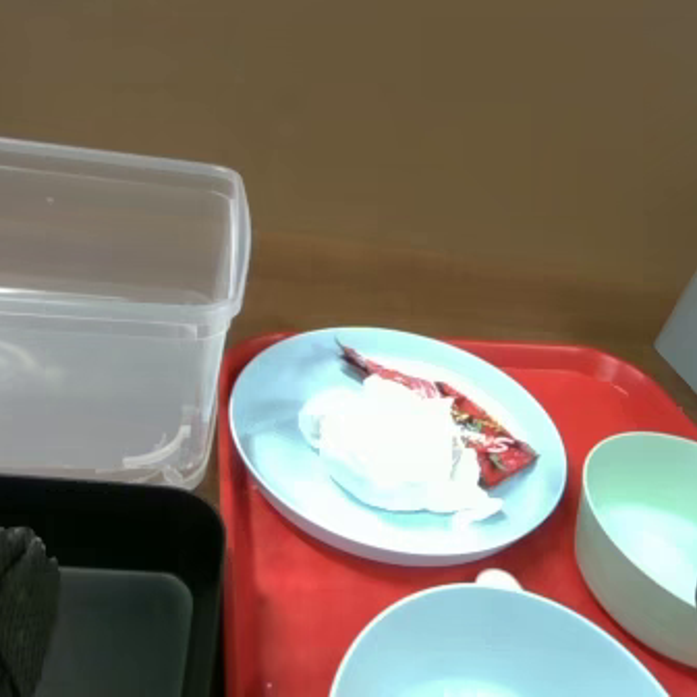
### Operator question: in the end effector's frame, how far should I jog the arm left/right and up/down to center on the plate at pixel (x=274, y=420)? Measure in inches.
It's 2.2 in left and 5.4 in down.

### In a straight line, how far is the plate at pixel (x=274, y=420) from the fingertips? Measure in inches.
11.1 in, roughly.

